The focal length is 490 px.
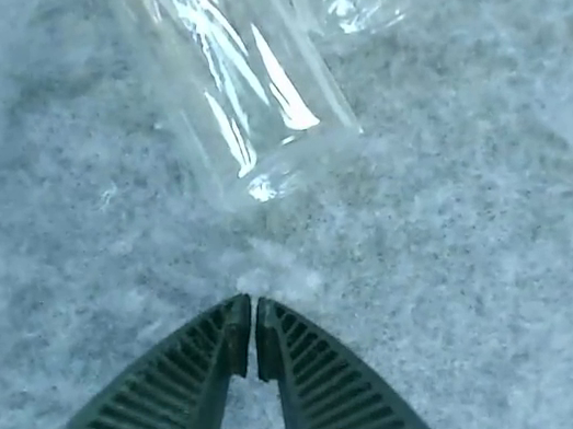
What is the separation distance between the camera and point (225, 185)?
0.473 ft

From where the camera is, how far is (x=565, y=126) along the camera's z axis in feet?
0.46

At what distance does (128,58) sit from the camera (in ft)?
0.50

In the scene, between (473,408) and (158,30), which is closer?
(473,408)

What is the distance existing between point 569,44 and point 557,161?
3.5cm

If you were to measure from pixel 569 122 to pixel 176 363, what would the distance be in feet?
0.41

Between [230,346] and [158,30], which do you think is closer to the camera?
[230,346]

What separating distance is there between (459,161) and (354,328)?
2.21 inches

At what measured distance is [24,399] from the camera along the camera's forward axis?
0.457 ft

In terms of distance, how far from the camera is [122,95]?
0.15m

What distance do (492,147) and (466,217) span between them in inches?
0.85

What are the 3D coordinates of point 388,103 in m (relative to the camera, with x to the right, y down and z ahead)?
(0.030, -0.032, 0.145)

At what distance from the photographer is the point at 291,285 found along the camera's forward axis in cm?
13.9

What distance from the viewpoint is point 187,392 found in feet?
0.31

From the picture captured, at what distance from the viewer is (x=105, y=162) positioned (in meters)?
0.15

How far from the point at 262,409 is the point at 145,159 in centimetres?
7.9

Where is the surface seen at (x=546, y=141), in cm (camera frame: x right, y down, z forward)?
(7.3, -2.1, 14.0)

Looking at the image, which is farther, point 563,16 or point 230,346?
point 563,16

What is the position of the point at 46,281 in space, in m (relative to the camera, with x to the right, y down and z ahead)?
(-0.070, 0.020, 0.144)

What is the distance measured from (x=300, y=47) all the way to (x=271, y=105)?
2.0cm

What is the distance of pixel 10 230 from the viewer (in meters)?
0.15
